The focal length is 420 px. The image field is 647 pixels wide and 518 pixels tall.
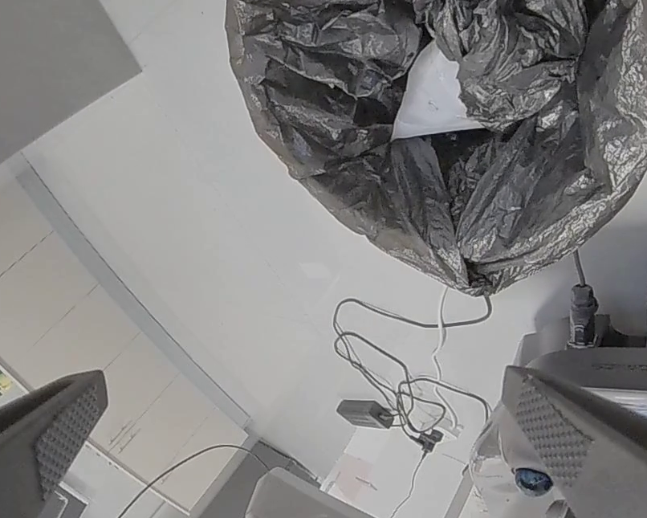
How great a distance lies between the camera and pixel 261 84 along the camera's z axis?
0.780 feet

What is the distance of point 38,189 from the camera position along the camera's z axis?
178.1 centimetres

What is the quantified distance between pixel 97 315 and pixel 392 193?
7.199 feet

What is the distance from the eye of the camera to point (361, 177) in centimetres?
28.7

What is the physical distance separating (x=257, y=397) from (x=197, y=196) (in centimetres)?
158.8

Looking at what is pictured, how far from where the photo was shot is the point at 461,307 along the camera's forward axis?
2.353 feet

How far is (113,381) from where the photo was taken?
2.135 m

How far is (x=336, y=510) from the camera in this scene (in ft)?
1.270

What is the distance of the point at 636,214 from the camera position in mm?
413

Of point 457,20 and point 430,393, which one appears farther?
point 430,393

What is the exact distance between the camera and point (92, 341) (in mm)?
2045

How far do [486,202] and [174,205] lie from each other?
97.0cm

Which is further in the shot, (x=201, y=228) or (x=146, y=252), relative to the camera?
(x=146, y=252)

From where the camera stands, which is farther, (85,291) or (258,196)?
(85,291)

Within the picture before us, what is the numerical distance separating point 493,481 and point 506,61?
2.084 ft

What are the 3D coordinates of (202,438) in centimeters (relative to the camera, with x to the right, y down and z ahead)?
(-75.5, 118.0, 258.2)

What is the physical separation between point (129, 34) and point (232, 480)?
3014mm

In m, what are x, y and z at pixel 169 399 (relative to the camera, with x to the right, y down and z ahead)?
(-0.904, 0.869, 2.402)

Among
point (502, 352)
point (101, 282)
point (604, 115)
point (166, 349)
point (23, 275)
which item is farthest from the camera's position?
point (166, 349)

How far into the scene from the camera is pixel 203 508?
108.09 inches

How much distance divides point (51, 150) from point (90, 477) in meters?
2.202

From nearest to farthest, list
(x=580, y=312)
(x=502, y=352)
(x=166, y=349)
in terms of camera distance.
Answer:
1. (x=580, y=312)
2. (x=502, y=352)
3. (x=166, y=349)

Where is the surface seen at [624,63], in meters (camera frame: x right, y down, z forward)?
(0.114, -0.067, 0.123)
